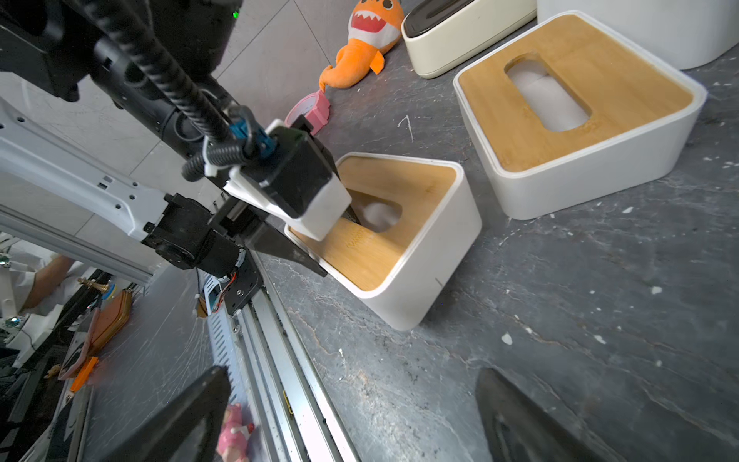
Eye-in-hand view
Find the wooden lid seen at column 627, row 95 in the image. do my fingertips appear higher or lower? lower
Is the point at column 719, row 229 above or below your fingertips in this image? above
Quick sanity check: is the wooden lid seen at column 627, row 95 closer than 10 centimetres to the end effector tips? no
